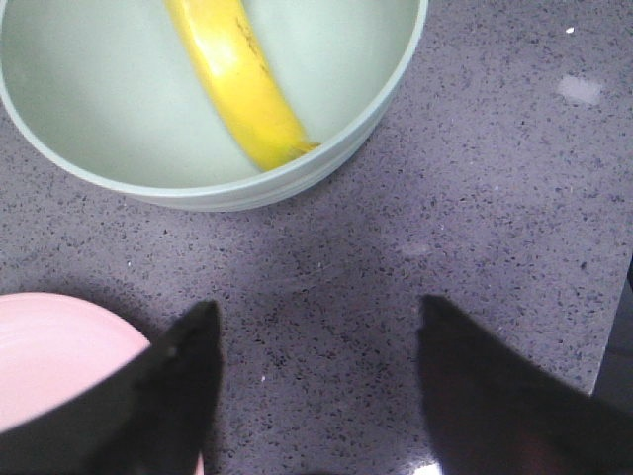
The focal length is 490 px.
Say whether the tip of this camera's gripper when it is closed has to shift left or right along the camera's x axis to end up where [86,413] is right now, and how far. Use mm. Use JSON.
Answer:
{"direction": "left", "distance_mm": 31}

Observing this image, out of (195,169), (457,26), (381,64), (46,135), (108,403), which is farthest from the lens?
(457,26)

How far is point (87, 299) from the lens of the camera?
0.874 ft

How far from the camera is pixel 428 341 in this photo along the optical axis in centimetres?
10.3

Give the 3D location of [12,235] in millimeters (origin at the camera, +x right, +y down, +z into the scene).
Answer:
(-175, 10, 283)

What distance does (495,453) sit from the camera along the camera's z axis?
0.232ft

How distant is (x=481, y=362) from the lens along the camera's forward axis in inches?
3.24

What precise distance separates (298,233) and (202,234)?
0.178 ft

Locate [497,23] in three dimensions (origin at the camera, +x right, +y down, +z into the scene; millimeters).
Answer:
(113, -122, 309)

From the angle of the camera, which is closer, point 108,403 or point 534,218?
point 108,403

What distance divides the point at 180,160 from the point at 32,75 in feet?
0.247

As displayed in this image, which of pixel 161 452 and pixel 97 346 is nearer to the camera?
pixel 161 452

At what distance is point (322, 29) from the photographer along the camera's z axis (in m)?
0.289

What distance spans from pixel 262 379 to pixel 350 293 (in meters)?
0.062

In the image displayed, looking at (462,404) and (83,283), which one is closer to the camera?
(462,404)

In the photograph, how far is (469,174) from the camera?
0.275m

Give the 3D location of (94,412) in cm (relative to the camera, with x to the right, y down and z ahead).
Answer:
(-3.0, 2.6, 6.6)

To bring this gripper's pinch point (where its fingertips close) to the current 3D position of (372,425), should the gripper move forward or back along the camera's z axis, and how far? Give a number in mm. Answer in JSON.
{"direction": "forward", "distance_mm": 120}

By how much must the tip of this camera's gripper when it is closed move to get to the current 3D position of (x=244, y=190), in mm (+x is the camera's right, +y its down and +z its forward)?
(-28, -44, 75)

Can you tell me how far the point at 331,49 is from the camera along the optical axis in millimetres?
282

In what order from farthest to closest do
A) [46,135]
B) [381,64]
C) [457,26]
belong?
[457,26] → [381,64] → [46,135]

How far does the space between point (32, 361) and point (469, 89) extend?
0.284 m

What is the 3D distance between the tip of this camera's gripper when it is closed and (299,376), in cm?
13.8

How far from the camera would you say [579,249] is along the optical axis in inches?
10.09

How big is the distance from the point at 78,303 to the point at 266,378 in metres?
0.101

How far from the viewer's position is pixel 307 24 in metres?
0.296

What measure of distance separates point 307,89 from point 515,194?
132 mm
